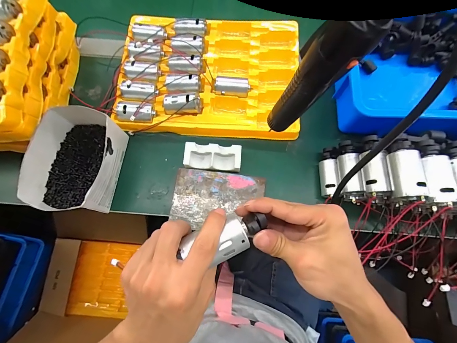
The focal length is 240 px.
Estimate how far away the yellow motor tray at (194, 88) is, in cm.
44.2
